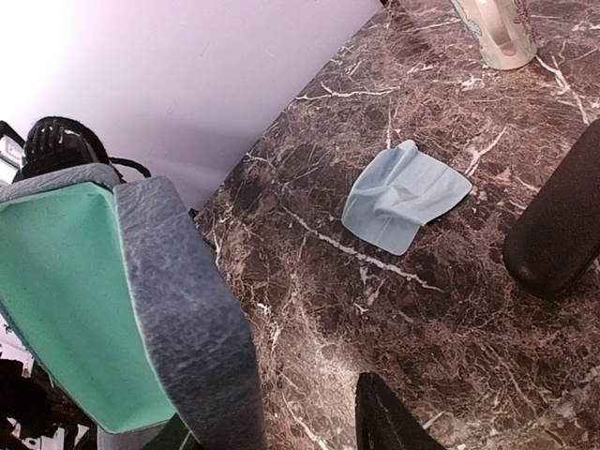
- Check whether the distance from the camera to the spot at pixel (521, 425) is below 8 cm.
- No.
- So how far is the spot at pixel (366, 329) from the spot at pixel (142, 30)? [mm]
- 670 mm.
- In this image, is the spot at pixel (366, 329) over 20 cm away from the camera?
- Yes.
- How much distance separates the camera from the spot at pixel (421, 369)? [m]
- 0.218 m.
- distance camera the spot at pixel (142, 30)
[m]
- 0.528 m.
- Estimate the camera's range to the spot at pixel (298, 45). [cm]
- 65.5 cm.
